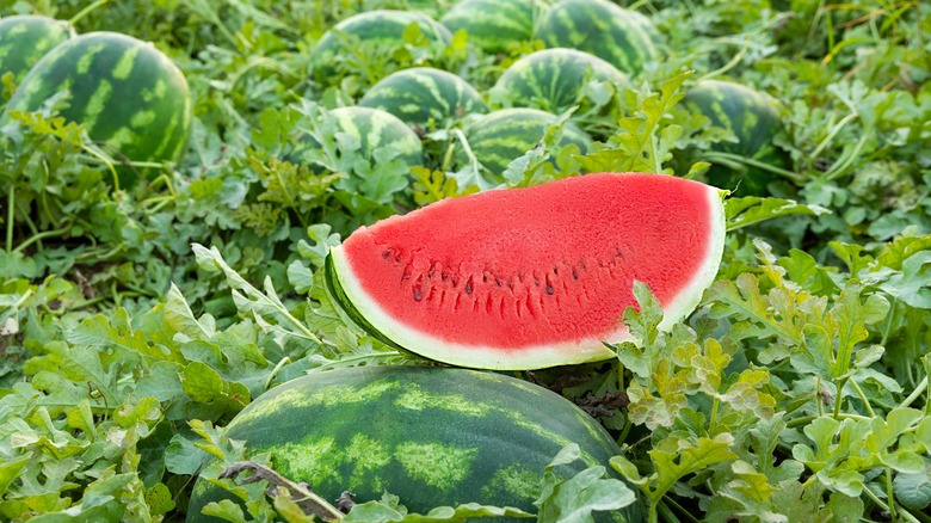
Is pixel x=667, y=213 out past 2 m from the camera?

no

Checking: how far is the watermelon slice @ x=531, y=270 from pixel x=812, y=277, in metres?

0.31 m

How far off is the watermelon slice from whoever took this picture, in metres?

1.17 m

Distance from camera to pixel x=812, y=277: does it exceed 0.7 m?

yes

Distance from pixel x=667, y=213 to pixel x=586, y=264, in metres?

0.09 m

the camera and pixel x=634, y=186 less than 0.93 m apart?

no

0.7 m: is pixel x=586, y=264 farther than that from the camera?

yes

